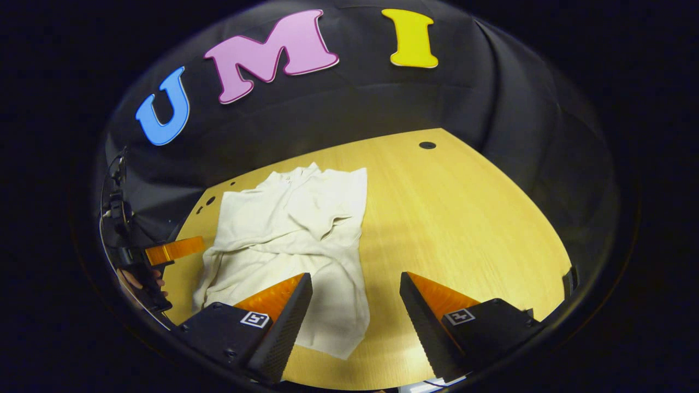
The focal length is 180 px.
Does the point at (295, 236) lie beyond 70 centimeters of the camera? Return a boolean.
False
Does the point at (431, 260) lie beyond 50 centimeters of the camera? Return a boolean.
False
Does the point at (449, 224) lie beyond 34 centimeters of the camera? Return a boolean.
False
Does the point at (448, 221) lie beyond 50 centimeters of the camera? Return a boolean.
False
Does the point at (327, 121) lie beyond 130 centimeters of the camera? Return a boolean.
False
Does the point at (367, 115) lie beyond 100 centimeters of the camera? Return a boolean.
False
